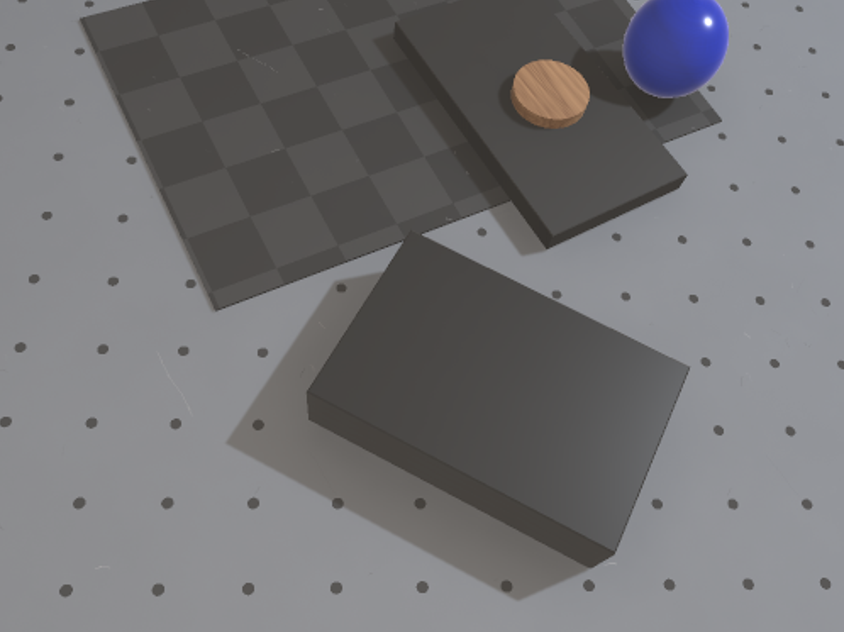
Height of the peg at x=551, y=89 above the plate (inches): 0.3
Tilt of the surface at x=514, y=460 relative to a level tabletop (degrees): 0
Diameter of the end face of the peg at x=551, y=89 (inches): 1.7
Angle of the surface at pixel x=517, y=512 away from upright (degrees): 1
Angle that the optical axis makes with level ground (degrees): 60
